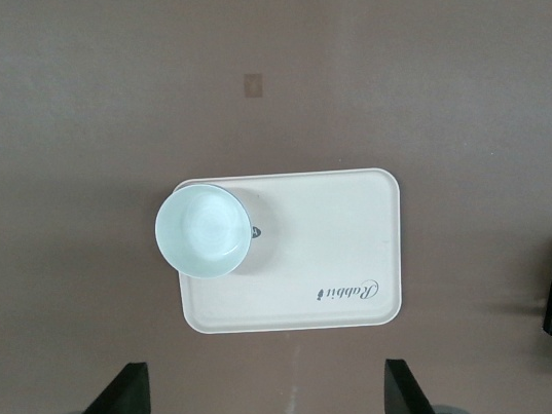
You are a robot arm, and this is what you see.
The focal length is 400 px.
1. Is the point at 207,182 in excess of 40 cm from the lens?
Yes.
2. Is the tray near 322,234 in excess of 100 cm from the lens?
No.
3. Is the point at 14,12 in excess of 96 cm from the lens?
No.
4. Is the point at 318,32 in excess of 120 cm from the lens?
No.
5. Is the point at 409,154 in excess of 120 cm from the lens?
No.
